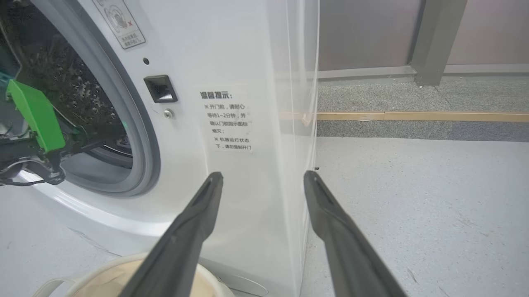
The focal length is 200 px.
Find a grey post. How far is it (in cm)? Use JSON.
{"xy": [438, 41], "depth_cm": 78.0}
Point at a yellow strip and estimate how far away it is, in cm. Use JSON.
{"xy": [413, 116], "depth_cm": 75.0}
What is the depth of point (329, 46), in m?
0.982
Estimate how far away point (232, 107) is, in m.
0.138
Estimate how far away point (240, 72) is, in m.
0.121
